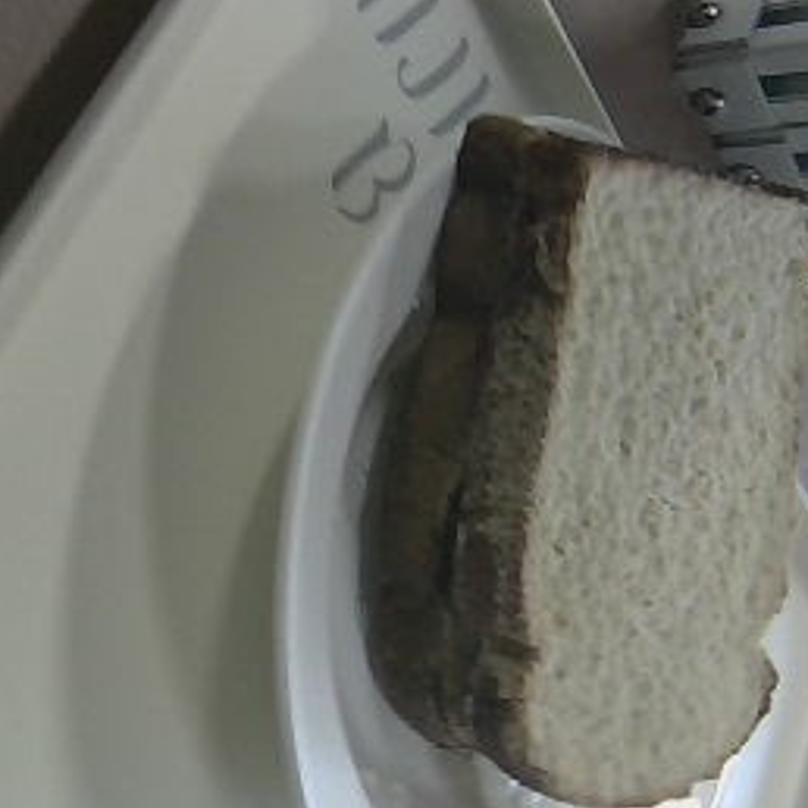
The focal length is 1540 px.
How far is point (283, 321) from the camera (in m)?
0.31
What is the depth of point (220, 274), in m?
0.30
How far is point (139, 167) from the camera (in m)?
0.28
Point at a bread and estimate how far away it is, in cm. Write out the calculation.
Location: (577, 571)
Edges: (542, 791), (647, 161)
Span in pixels = √((647 - 542)² + (791 - 161)²) = 639 px
True span ≈ 12.9 cm
Distance = focal length · true span / span in pixels = 1540 · 12.9 / 639 = 31.1 cm
